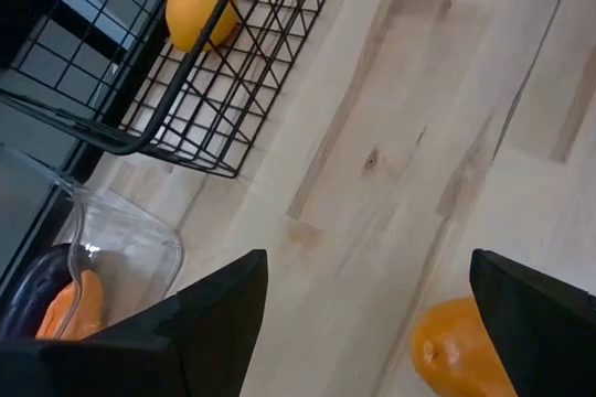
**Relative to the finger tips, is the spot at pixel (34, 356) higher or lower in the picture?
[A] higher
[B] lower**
[B]

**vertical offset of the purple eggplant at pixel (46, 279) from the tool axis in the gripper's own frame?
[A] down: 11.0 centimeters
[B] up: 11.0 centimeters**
[A]

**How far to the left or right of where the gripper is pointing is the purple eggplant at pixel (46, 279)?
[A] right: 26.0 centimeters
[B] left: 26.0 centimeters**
[B]

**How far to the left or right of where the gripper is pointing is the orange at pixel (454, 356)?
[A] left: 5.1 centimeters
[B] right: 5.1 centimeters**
[B]

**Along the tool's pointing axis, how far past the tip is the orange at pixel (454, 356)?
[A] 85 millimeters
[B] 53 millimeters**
[B]

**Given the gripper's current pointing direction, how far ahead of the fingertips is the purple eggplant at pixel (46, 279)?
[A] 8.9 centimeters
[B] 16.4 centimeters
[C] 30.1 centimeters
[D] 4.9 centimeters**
[B]

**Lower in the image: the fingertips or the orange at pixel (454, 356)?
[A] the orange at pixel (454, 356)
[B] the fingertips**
[A]

